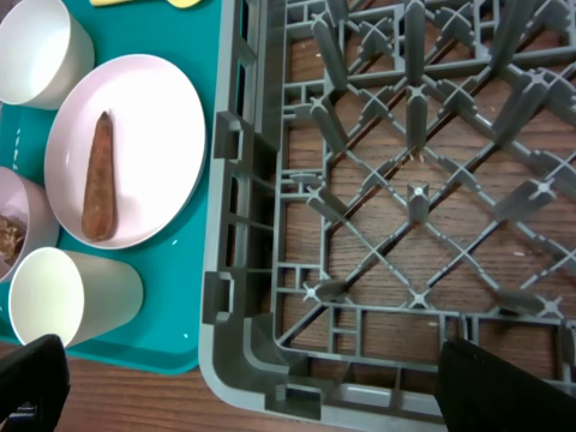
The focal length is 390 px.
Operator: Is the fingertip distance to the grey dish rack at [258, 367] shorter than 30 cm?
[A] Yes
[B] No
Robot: [A] Yes
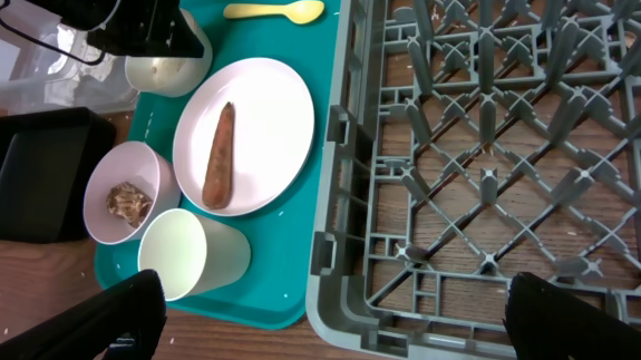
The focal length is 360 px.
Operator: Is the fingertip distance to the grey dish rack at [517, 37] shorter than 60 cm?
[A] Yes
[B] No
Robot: [A] Yes
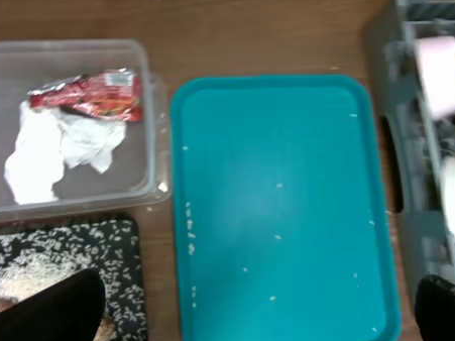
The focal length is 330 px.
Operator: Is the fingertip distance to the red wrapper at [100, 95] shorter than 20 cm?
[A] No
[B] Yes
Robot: [A] No
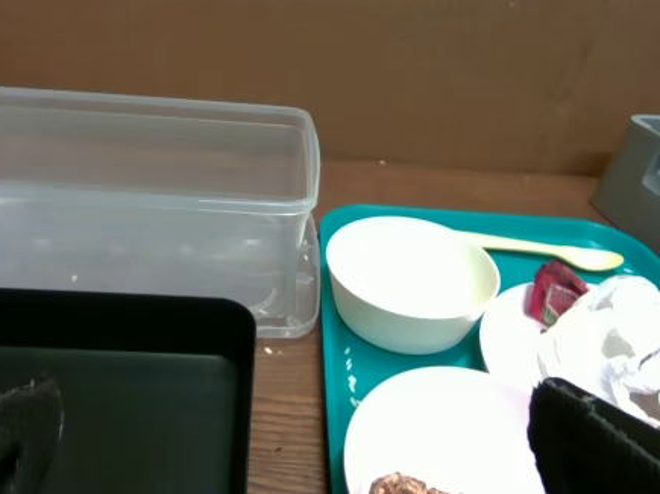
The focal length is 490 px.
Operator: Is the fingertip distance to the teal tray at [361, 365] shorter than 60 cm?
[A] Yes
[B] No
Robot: [A] Yes
